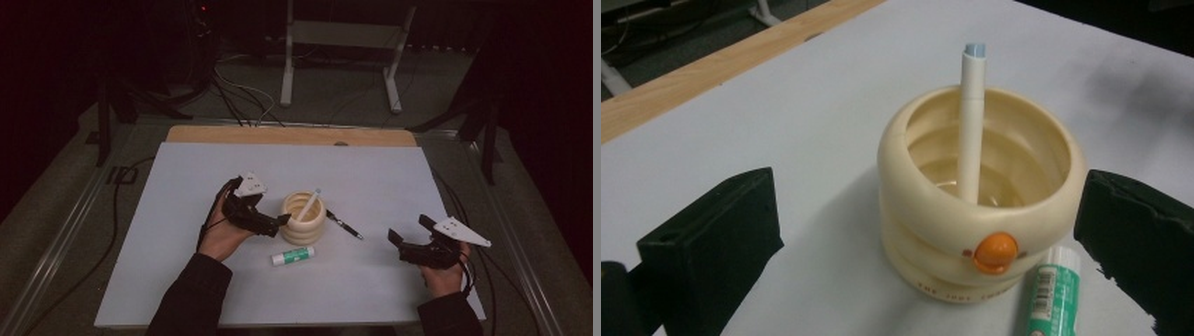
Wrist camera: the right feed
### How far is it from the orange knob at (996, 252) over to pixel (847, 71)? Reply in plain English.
Somewhere around 28.0 cm.

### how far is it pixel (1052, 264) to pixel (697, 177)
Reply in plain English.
About 27.0 cm, straight-line.

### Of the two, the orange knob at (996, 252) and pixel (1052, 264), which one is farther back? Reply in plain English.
Pixel (1052, 264) lies farther out.

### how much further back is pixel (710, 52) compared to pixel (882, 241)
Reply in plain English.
Around 126.0 cm deeper.

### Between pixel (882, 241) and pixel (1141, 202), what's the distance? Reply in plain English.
roughly 15.7 cm

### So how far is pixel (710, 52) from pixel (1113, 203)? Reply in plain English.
The distance is about 178.6 cm.

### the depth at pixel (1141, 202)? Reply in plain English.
Roughly 6.7 cm.

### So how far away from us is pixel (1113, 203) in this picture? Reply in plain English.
Close to 7.3 cm.

